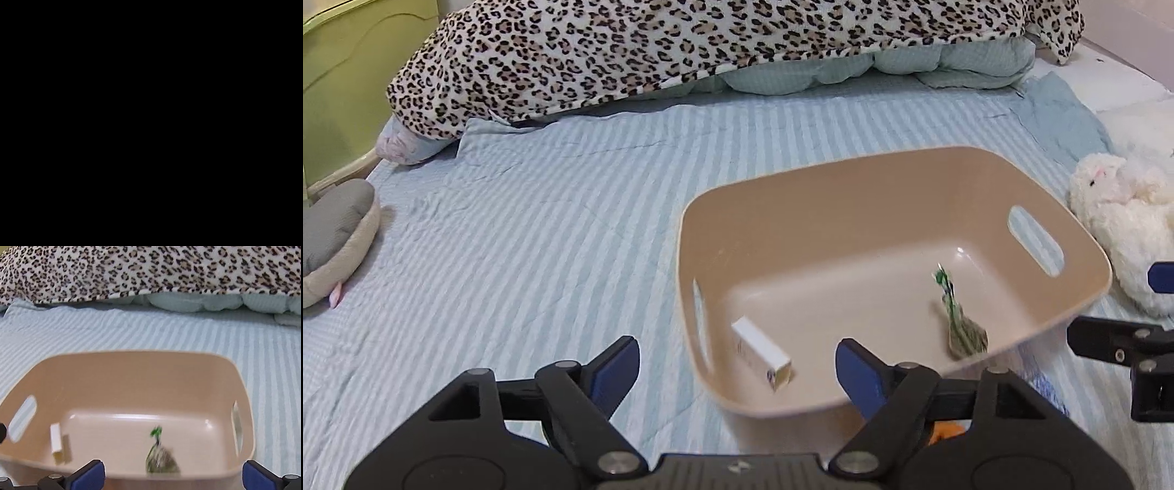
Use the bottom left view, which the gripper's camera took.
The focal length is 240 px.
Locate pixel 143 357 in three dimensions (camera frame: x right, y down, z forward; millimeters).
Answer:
(-10, -16, 359)

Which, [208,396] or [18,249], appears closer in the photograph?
[208,396]

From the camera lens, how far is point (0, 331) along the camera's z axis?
2.493 feet

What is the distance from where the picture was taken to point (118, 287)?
75.6 centimetres

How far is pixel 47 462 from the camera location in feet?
1.091

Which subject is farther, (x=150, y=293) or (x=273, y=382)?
(x=150, y=293)

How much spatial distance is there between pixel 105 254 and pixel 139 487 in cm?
71.3

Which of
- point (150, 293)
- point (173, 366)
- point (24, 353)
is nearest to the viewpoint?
point (173, 366)

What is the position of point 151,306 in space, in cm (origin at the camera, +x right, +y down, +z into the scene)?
(0.2, -20.9, 82.0)

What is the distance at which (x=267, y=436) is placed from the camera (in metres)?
0.339

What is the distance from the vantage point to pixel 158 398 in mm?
385

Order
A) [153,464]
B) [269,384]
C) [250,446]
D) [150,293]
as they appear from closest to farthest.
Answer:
[250,446] → [153,464] → [269,384] → [150,293]

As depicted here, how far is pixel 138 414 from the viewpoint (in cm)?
40.1

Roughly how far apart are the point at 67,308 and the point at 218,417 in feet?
2.231

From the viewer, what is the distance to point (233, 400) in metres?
0.303

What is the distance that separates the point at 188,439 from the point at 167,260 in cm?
51.7

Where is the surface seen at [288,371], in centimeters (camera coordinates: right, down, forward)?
(29.5, 0.0, 47.7)

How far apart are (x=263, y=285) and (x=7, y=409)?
65.3 centimetres

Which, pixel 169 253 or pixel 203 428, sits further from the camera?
pixel 169 253

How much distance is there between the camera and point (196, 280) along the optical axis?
26.24 inches

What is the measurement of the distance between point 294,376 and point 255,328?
0.700 ft

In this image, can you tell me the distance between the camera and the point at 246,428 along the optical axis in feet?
0.758

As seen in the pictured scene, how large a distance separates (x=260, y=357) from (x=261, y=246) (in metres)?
0.314
